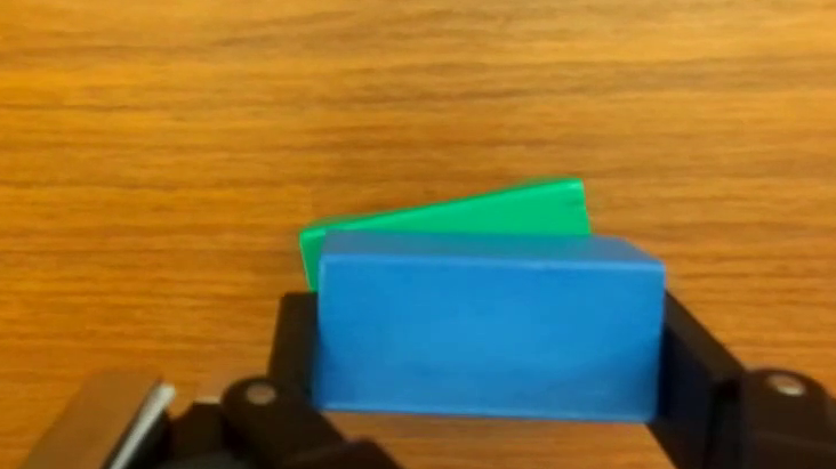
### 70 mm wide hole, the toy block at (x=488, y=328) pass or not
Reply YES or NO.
YES

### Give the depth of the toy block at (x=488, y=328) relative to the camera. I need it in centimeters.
15.1

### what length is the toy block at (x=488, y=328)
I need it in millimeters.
61

